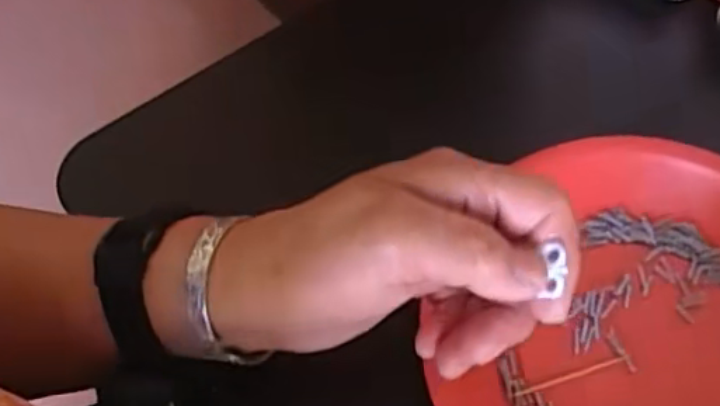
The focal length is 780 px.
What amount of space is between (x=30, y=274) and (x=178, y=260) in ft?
0.265

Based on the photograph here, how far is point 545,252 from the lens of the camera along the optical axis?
10.47 inches

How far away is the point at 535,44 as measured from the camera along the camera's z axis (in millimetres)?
514

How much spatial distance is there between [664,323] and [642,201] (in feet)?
0.203

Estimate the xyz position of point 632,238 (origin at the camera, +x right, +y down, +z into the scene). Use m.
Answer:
(0.134, 0.017, 0.379)

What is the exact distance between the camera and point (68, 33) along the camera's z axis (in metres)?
1.516

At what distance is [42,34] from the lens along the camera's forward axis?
1.510m

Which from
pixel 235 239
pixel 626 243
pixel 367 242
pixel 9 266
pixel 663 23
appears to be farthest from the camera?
pixel 663 23

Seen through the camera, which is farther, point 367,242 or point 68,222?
point 68,222

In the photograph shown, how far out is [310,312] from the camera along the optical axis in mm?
259

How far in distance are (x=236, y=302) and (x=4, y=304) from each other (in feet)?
0.366

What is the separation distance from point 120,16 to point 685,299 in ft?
4.483

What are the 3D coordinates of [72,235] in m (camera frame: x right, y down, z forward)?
(-0.115, 0.014, 0.322)

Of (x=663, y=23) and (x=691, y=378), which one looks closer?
(x=691, y=378)

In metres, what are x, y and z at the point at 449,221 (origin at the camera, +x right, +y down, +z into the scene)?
(0.029, 0.006, 0.252)

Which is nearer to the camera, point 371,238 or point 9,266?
point 371,238

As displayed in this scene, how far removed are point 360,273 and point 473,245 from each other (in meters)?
0.038

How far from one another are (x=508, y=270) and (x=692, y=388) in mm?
146

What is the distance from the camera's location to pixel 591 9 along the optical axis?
483 millimetres

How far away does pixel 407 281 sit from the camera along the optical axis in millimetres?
248

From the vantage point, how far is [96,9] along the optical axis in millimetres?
1517

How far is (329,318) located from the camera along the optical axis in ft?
0.856

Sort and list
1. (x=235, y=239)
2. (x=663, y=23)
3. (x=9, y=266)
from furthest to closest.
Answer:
1. (x=663, y=23)
2. (x=9, y=266)
3. (x=235, y=239)
